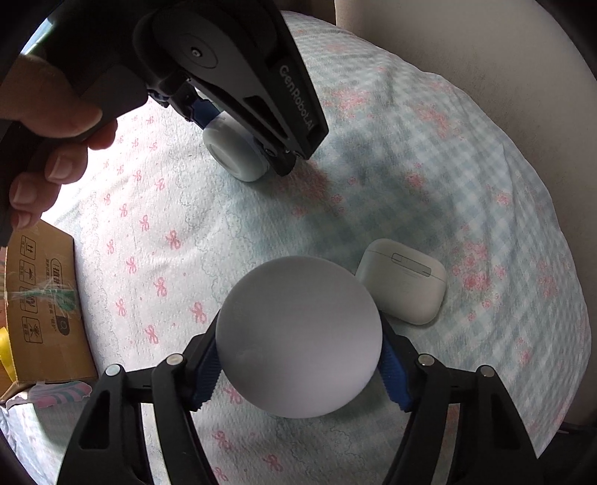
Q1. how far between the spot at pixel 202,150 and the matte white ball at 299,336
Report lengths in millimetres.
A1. about 182 mm

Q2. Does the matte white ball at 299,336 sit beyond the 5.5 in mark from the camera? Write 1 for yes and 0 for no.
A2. 0

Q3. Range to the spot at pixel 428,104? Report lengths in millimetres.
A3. about 183 mm

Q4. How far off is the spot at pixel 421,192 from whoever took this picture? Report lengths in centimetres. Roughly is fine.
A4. about 15 cm

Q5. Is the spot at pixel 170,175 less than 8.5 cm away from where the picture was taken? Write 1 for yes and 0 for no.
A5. 0

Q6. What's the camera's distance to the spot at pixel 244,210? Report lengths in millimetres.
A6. about 161 mm

